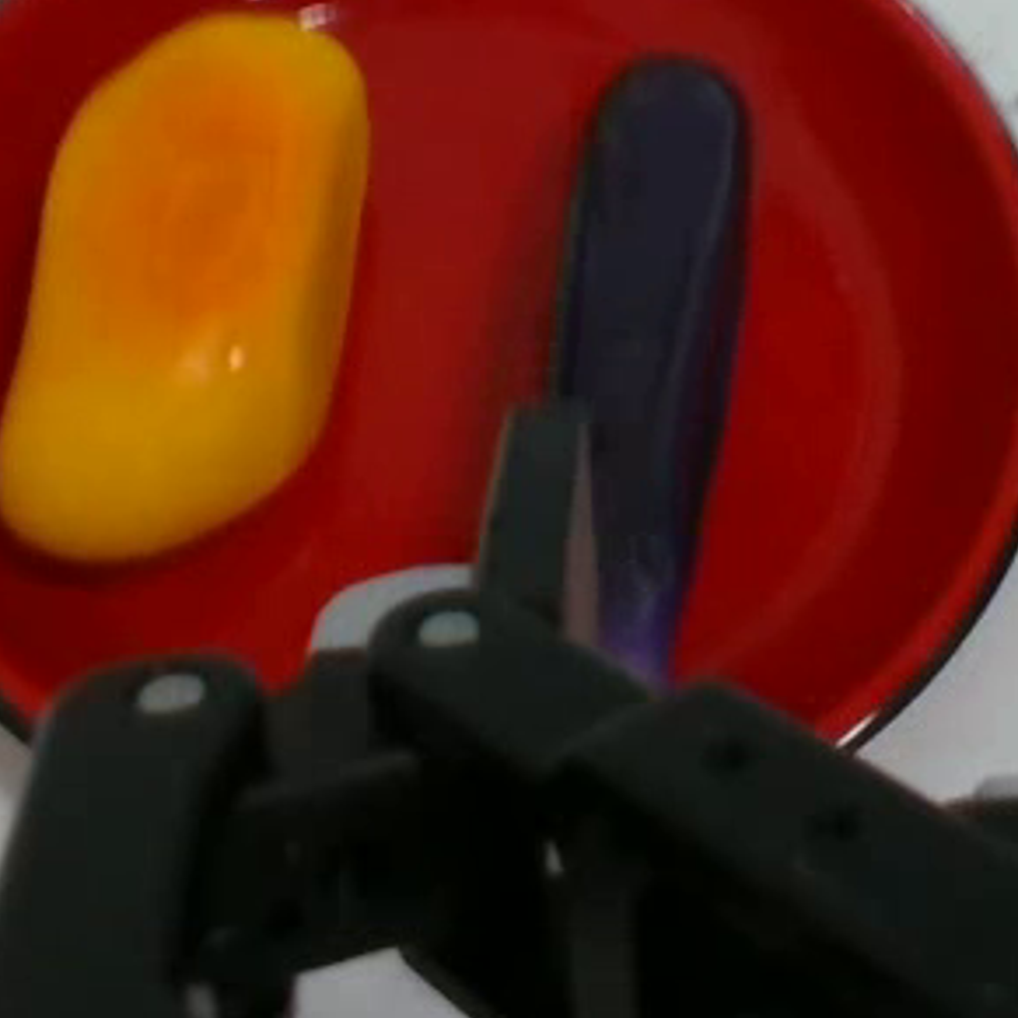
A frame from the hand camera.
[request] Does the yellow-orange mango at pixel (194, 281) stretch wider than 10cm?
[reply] no
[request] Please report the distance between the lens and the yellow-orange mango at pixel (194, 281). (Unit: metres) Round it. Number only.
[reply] 0.40
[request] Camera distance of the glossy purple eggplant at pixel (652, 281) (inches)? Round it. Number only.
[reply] 16
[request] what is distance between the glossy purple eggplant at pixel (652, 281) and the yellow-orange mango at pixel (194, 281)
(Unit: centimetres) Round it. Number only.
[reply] 9
